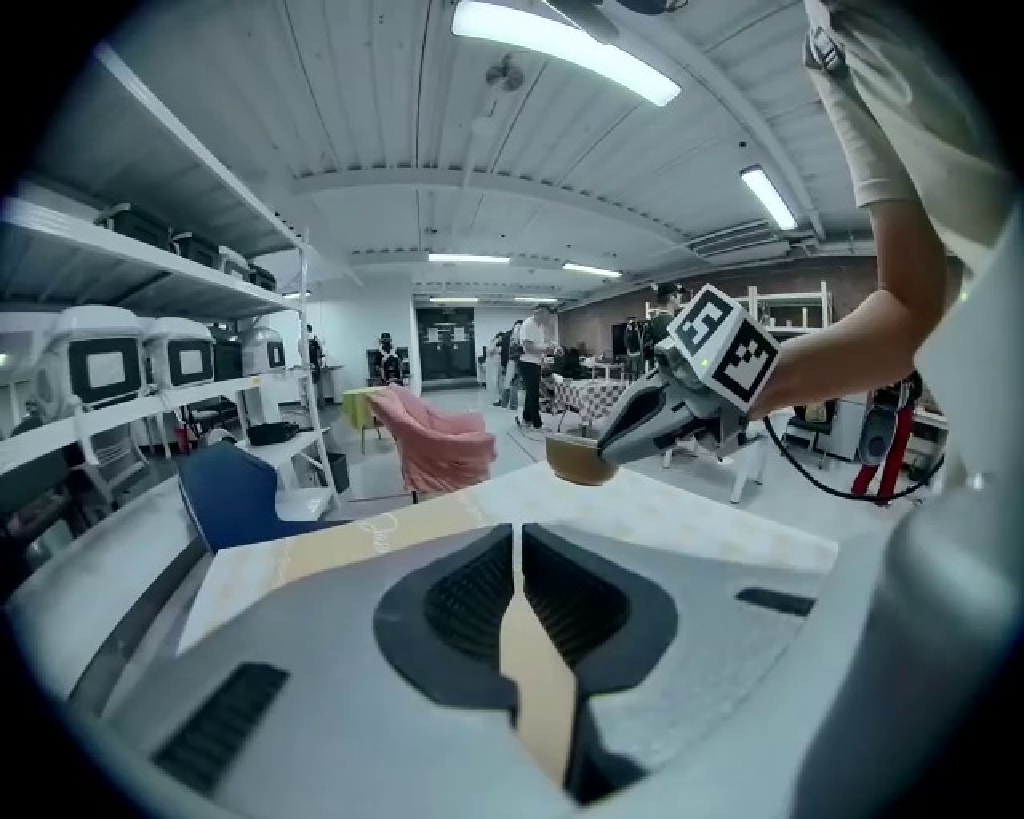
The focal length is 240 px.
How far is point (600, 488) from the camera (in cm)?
45.6
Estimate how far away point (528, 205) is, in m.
2.533
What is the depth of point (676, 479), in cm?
186.3
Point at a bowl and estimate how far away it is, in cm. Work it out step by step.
Pixel: (573, 459)
Opposite edges: (546, 453), (617, 467)
Size in pixels = √((617 − 546)² + (467 − 453)²) = 72 px
Actual size ≈ 8.5 cm
Distance from the camera = focal length × actual size ÷ size in pixels = 240 × 8.5 ÷ 72 = 28.3 cm
